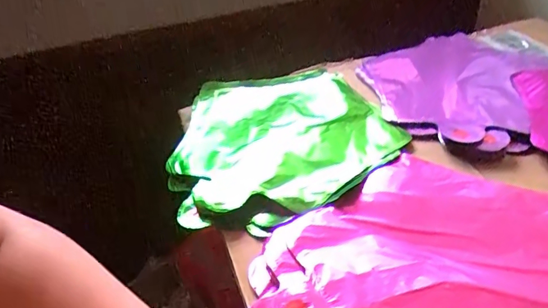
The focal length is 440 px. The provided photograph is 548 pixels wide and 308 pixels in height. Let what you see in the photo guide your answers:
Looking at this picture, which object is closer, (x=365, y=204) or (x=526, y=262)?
(x=526, y=262)

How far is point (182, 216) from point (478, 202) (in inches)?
10.55

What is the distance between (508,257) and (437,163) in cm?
12.8

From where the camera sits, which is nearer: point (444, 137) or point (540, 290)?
point (540, 290)

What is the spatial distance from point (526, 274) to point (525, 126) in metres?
0.203

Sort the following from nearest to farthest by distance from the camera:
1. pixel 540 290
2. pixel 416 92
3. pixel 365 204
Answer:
pixel 540 290
pixel 365 204
pixel 416 92

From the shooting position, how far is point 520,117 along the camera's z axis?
1.587 ft

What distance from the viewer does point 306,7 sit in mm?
582

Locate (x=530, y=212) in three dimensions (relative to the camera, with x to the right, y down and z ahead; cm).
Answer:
(21.8, 5.0, 37.5)

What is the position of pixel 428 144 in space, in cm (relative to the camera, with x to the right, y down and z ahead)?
(16.5, -1.1, 47.1)

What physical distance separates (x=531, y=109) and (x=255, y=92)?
1.092 ft

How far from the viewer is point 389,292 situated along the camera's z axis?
318 mm

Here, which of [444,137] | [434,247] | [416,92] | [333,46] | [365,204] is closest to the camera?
[434,247]

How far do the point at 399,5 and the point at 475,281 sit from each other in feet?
2.096

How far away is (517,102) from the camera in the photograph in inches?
20.06

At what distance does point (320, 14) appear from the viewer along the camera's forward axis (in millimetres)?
649

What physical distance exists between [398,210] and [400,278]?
73mm

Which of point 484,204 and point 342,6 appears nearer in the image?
point 484,204

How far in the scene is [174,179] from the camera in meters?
0.463

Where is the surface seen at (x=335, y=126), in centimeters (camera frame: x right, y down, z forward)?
(7.2, -3.3, 51.9)

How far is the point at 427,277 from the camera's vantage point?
0.328m

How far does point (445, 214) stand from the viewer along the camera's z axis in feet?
1.245

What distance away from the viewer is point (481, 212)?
0.380 m
